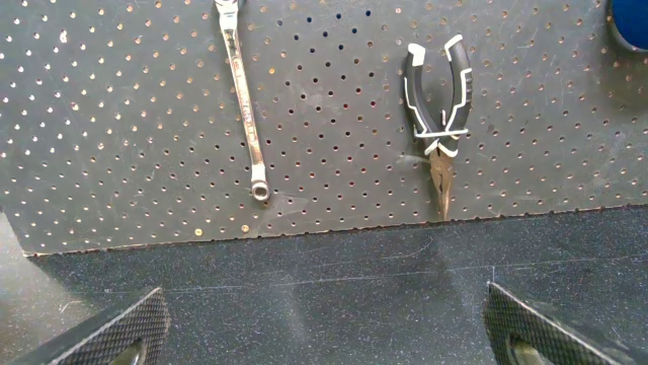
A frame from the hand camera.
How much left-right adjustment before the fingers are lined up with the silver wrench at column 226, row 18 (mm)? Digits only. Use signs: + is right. -89
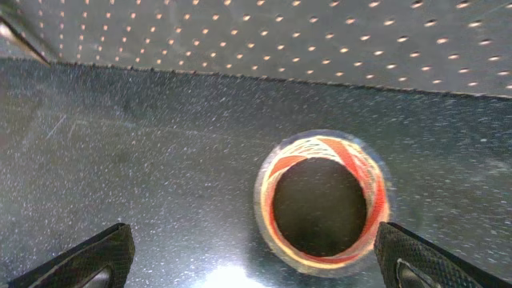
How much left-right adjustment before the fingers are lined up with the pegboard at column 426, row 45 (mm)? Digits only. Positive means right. 122
